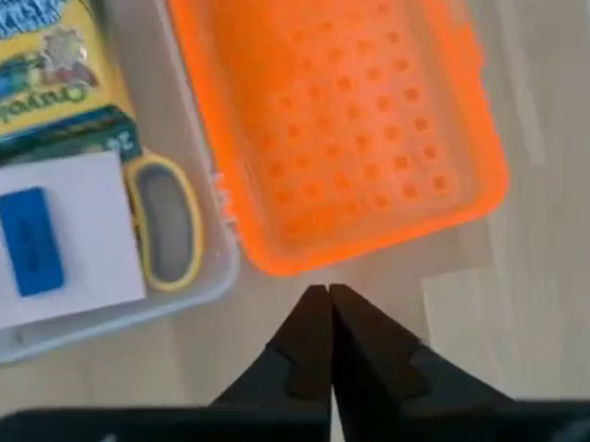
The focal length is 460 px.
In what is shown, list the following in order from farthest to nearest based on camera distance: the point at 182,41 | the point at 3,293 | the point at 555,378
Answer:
1. the point at 555,378
2. the point at 182,41
3. the point at 3,293

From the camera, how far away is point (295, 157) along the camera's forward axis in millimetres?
256

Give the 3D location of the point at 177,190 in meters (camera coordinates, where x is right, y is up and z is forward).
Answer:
(-0.063, 0.016, 0.245)

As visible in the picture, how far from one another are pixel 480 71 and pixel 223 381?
0.237 metres

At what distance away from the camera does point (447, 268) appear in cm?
26.8

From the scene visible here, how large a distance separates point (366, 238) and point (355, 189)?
1.20 inches

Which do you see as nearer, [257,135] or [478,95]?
[478,95]

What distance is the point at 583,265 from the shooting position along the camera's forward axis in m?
0.279

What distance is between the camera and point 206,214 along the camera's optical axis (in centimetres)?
24.3

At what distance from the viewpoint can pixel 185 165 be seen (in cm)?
24.7

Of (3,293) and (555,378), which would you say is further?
(555,378)

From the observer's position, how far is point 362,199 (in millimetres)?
255

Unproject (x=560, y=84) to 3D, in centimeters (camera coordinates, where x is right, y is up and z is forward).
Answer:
(16.5, 8.5, 28.9)

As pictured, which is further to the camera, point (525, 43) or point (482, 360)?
point (525, 43)

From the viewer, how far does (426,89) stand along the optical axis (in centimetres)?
25.7

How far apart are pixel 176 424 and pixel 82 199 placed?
0.213 m

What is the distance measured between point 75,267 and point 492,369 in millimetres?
234

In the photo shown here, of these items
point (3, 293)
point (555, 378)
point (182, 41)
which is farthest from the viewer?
point (555, 378)

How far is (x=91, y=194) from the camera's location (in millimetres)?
224

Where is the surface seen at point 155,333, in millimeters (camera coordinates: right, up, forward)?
(-75, -61, 244)

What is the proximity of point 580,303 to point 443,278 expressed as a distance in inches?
3.45

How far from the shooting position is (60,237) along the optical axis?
8.65 inches

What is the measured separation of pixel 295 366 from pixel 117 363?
204 millimetres
